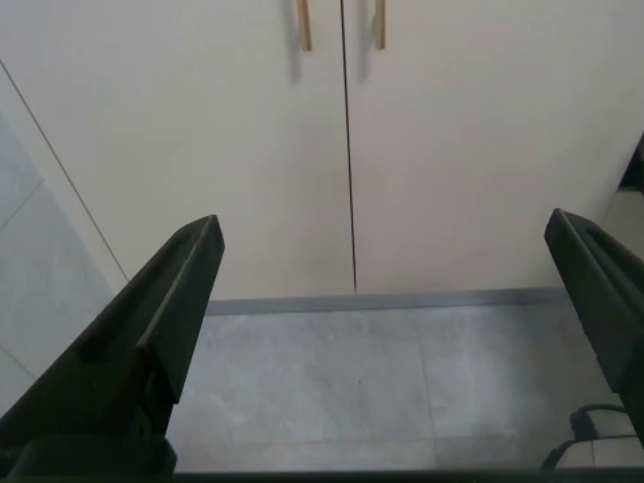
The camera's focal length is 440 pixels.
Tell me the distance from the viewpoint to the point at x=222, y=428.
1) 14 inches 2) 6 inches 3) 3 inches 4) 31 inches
4)
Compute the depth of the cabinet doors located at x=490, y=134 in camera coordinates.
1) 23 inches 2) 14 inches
1)
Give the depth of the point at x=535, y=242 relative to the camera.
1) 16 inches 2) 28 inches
2)
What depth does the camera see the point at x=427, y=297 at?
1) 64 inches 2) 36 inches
2)
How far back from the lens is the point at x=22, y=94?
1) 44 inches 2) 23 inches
2)
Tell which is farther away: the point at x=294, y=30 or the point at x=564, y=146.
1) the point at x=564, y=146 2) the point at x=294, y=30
1)
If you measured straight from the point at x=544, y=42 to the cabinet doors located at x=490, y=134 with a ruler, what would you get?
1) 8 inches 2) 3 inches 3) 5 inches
3)
